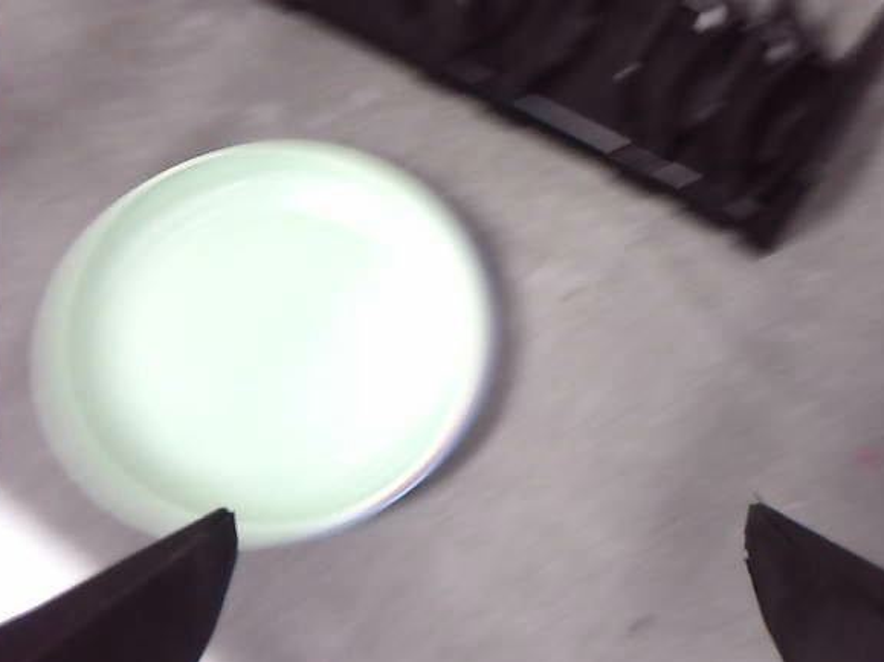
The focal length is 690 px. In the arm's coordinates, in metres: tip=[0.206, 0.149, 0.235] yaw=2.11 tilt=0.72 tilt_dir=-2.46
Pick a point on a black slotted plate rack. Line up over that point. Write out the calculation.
Black slotted plate rack: pixel (632, 92)
Where the gripper would land: (542, 577)
Error right in the picture ≈ 0.054 m
Error up in the picture ≈ 0.250 m
Picture right, in the arm's axes = (cos(yaw), sin(yaw)) = (cos(2.11), sin(2.11)) = (-0.513, 0.858)
Picture up, in the arm's axes = (-sin(yaw), cos(yaw)) = (-0.858, -0.513)
Move = error right × picture right + error up × picture up = 0.054 × (-0.513, 0.858) + 0.250 × (-0.858, -0.513) = (-0.242, -0.082) m
Target = tip + move = (0.206, 0.149) + (-0.242, -0.082) = (-0.036, 0.067) m
Distance to move = √((-0.242)² + (-0.082)²) = 0.256 m
Lined up before moving (within 0.02 m)? 0.256 ≥ 0.02, so no
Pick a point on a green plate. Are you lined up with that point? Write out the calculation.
Green plate: pixel (272, 337)
Where the gripper would land: (542, 577)
Error right in the picture ≈ -0.139 m
Error up in the picture ≈ 0.119 m
Picture right, in the arm's axes = (cos(yaw), sin(yaw)) = (cos(2.11), sin(2.11)) = (-0.513, 0.858)
Picture up, in the arm's axes = (-sin(yaw), cos(yaw)) = (-0.858, -0.513)
Move = error right × picture right + error up × picture up = -0.139 × (-0.513, 0.858) + 0.119 × (-0.858, -0.513) = (-0.031, -0.180) m
Target = tip + move = (0.206, 0.149) + (-0.031, -0.180) = (0.175, -0.031) m
Distance to move = √((-0.031)² + (-0.180)²) = 0.183 m
Lined up (within 0.02 m)? 0.183 ≥ 0.02, so no
